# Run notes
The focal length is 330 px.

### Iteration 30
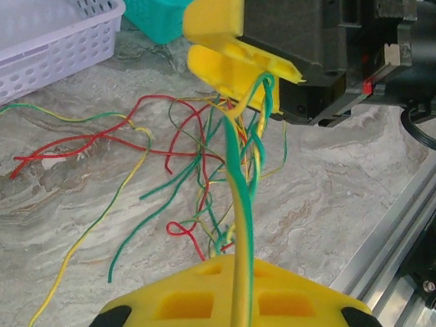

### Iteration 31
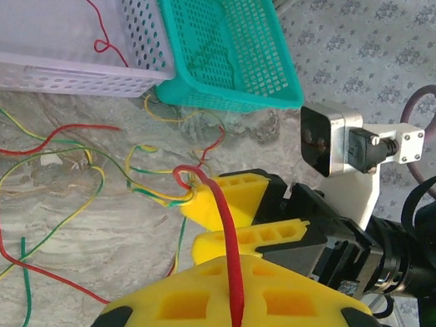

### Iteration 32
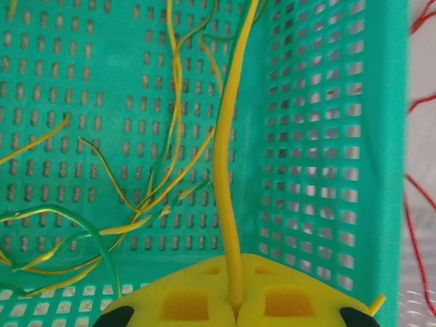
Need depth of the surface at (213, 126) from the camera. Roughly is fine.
23 cm.
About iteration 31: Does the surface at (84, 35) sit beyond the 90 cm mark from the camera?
No.
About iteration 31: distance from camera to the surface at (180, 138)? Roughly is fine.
48 cm.
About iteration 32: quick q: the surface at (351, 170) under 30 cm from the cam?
Yes.
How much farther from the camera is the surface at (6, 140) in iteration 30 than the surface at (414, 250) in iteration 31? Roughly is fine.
11 cm.
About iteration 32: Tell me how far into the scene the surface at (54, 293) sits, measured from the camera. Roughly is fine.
19 cm.
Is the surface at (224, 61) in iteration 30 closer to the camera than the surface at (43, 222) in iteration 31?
Yes.
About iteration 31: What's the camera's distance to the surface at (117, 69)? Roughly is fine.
35 cm.
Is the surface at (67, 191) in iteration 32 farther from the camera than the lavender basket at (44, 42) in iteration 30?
No.
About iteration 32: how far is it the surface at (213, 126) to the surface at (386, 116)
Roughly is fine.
11 cm.
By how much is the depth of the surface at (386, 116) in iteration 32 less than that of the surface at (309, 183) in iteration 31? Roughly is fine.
53 cm.
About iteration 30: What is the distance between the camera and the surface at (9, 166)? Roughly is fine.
32 cm.
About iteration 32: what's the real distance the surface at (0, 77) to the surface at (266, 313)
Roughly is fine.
20 cm.
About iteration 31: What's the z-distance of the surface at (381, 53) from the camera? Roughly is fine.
71 cm.
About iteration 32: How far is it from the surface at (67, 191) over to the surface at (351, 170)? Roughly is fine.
16 cm.
